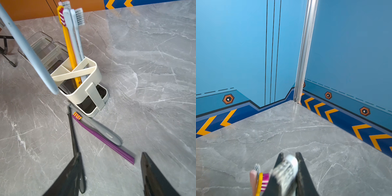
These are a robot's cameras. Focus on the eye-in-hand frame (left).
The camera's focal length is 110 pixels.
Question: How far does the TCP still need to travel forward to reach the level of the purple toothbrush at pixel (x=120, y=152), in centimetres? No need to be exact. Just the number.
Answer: 9

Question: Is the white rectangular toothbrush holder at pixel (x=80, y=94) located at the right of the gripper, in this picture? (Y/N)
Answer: N

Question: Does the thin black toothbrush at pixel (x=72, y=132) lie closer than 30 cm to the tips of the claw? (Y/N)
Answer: Y

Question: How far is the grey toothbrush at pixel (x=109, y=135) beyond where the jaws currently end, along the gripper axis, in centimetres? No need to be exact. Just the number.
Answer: 12

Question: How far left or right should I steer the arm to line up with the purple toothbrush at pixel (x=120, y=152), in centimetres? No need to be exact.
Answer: right 2

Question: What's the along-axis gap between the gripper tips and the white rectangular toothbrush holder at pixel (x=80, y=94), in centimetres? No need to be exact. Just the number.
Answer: 12

